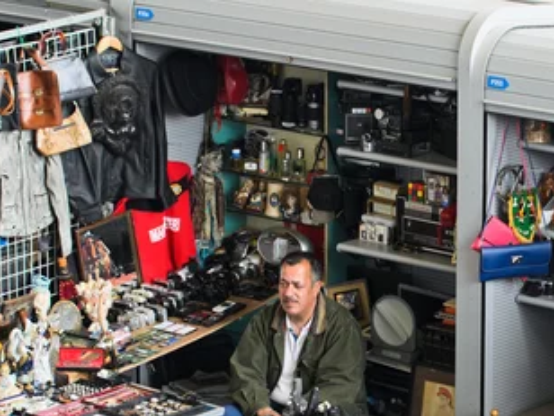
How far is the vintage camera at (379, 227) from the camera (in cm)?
1106.2
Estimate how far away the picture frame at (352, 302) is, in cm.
1135.9
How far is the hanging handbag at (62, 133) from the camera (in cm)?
1067.2
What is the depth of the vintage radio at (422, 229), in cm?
1076.6
